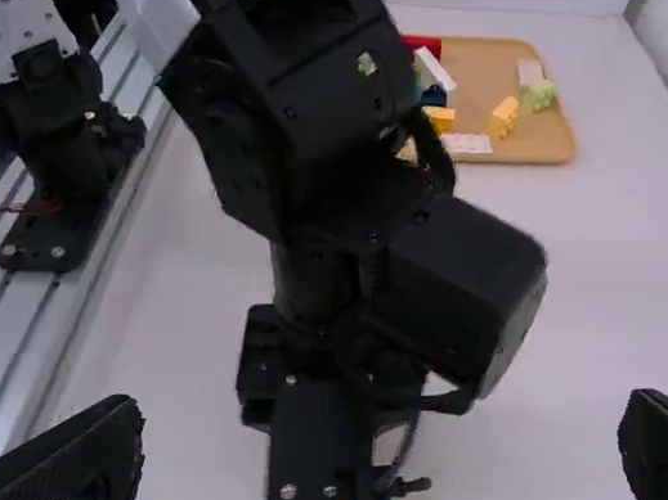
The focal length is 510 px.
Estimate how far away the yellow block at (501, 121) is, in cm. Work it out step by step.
True size ≈ 5.5 cm
Opposite edges: (497, 137), (509, 96)
Apparent size = √((509 - 497)² + (137 - 96)²) = 43 px
Distance from the camera = focal length × true size / apparent size = 510 × 5.5 / 43 = 65.2 cm
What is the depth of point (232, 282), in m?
0.470
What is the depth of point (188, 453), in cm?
37.3
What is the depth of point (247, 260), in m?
0.486
